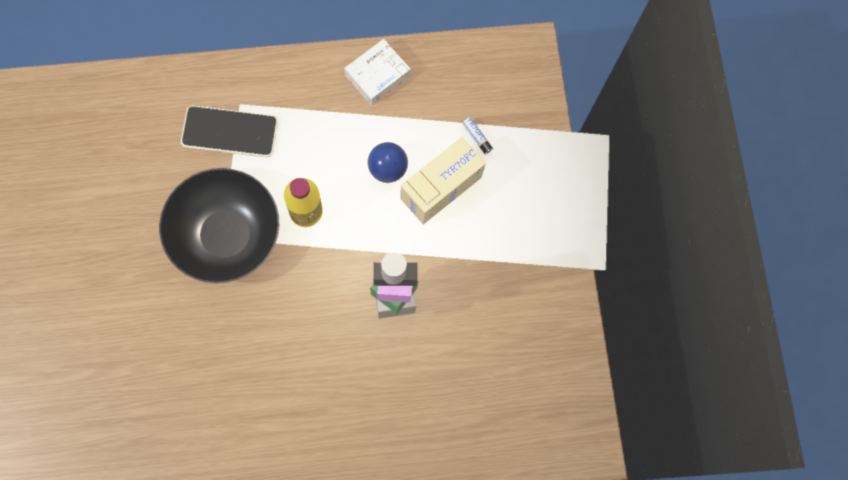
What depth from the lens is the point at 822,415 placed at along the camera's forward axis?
2.27 metres

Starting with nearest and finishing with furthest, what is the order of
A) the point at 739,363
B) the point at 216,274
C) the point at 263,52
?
the point at 739,363
the point at 216,274
the point at 263,52

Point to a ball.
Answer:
(387,162)

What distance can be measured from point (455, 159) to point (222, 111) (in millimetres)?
399

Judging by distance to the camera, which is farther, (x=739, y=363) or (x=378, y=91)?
(x=378, y=91)

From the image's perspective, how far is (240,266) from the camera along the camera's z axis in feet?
5.10

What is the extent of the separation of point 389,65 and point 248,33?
0.93 meters

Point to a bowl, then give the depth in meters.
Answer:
(219,225), 1.582 meters

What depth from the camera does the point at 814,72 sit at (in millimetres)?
2485

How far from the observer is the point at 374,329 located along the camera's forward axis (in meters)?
1.55

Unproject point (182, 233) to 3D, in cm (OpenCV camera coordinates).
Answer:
(-38.3, -1.0, 156.2)

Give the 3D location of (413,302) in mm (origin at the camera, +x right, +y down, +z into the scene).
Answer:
(-16, 96, 1507)

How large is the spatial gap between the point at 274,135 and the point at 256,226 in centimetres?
15.7

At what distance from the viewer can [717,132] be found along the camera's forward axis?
1.44 meters

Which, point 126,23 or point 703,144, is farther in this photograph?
point 126,23

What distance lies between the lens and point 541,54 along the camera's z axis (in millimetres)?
1686

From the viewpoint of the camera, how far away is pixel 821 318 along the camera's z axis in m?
2.32

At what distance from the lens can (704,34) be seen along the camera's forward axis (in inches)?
57.23

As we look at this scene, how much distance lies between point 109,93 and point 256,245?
366 millimetres
